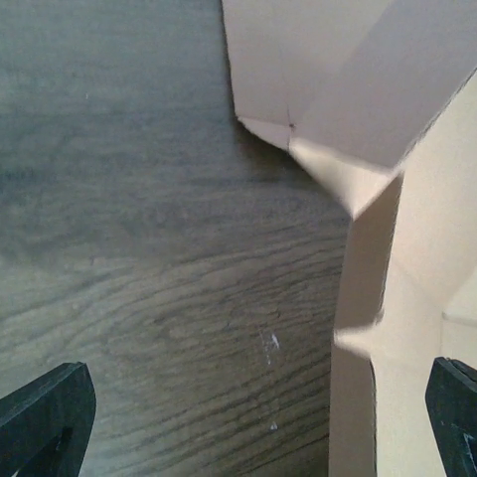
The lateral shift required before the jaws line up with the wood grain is 103 millimetres to the left.
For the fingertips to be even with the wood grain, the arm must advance 196 millimetres.
